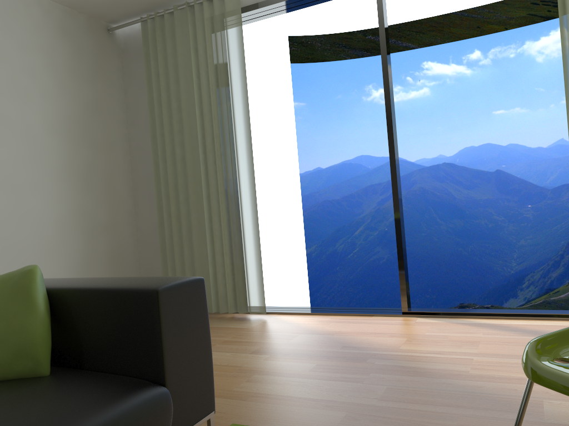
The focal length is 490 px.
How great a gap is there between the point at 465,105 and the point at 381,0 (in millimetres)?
6170

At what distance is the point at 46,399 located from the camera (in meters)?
1.32

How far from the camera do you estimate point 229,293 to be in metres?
3.97

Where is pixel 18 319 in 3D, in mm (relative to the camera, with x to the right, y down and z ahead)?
(-820, 328, 1520)

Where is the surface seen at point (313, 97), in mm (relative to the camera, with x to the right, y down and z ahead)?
(574, -2267, 9691)

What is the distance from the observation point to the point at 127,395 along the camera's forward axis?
1.36m

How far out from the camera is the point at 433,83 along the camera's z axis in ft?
30.4

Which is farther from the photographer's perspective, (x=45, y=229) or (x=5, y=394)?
(x=45, y=229)

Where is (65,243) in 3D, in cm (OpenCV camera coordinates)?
(-172, 24, 387)

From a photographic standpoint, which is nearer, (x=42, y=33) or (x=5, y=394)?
(x=5, y=394)

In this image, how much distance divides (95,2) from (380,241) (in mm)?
6957

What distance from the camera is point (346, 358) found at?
2.64 metres

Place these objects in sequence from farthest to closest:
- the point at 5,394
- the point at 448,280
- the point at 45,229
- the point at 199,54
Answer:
the point at 448,280 → the point at 199,54 → the point at 45,229 → the point at 5,394

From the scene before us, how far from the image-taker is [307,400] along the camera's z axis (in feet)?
6.91

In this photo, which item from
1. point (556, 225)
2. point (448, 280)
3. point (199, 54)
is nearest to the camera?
point (199, 54)

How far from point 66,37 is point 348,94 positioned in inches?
255

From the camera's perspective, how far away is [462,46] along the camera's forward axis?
9.05m

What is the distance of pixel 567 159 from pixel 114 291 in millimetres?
8685

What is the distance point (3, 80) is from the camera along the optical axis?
349 cm

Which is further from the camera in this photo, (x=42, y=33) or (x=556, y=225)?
(x=556, y=225)

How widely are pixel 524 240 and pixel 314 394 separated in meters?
7.74

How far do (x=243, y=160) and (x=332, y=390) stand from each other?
2.13 meters

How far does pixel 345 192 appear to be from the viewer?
9.71 metres
